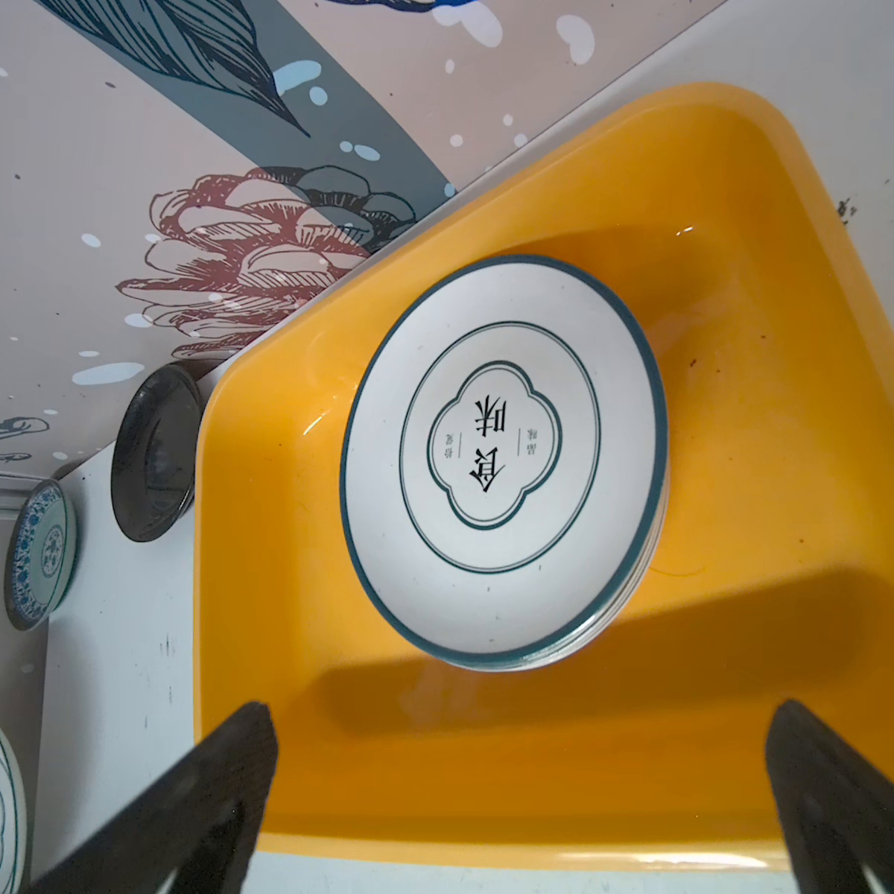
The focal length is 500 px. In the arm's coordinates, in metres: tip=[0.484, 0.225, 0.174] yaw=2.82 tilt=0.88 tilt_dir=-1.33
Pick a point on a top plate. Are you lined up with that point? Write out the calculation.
Top plate: at (506, 433)
Where the gripper would land if lowered straight down: (704, 636)
Offset right in the picture: about -0.078 m
Offset up in the picture: about 0.089 m
Picture right, in the arm's axes = (cos(yaw), sin(yaw)) = (cos(2.82), sin(2.82)) = (-0.949, 0.316)
Picture up, in the arm's axes = (-sin(yaw), cos(yaw)) = (-0.316, -0.949)
Move = offset right * picture right + offset up * picture up = -0.078 * (-0.949, 0.316) + 0.089 * (-0.316, -0.949) = (0.046, -0.109) m
Goal = tip + move = (0.484, 0.225) + (0.046, -0.109) = (0.530, 0.116) m
Length of the move = sqrt(0.046^2 + (-0.109)^2) = 0.118 m
Lined up (within 0.02 m)? 0.118 >= 0.02, so no
